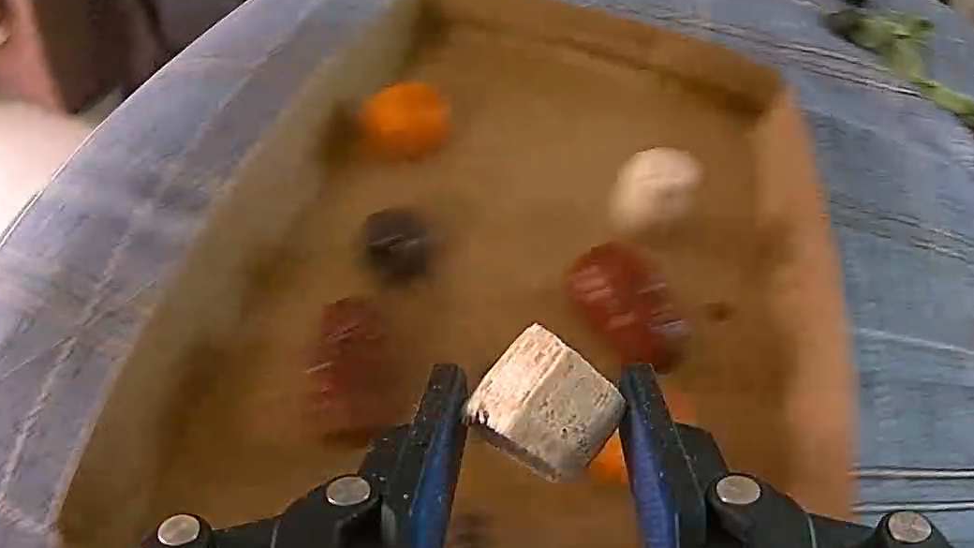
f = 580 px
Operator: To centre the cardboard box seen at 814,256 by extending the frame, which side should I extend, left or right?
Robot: right
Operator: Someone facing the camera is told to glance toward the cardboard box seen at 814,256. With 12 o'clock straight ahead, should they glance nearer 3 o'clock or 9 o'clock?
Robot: 9 o'clock
